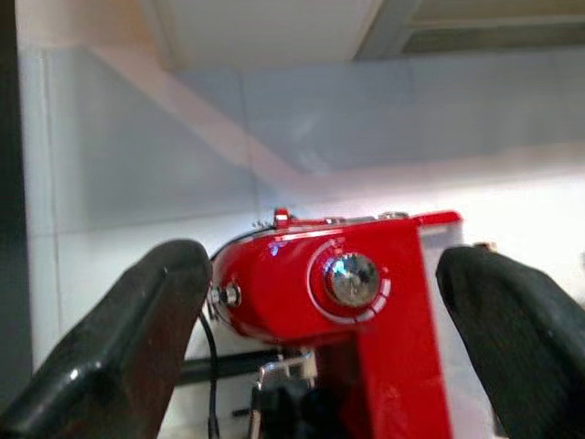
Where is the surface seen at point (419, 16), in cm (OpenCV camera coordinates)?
(18.6, -30.3, 55.8)

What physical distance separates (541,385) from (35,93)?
2.235 ft

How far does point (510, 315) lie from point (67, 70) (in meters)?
0.67

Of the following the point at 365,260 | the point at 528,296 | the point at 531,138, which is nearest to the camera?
the point at 528,296

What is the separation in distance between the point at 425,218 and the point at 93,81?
1.712ft

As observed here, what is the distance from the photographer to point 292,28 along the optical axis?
53.5cm

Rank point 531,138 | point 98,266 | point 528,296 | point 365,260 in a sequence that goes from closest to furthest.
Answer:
point 528,296
point 365,260
point 98,266
point 531,138

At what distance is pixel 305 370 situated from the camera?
1.291ft

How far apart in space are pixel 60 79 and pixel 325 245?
1.639 ft

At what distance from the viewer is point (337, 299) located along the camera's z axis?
1.042ft

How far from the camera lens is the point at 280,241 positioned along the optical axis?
0.33 m

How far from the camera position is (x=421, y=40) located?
637 millimetres

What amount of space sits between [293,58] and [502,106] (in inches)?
17.95

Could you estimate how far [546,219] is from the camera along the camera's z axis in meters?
0.70

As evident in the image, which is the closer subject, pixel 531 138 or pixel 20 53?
pixel 20 53

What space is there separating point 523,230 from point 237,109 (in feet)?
1.81

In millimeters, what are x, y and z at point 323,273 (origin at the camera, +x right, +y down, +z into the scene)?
(24, 48, 326)

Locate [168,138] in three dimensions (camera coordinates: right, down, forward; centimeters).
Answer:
(-19.4, -12.4, 57.5)

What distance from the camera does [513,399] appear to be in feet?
0.23

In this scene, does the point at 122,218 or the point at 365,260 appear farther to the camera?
the point at 122,218

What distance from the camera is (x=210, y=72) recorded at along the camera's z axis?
23.58 inches

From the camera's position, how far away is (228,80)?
0.60 meters

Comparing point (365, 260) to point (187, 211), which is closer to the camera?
point (365, 260)
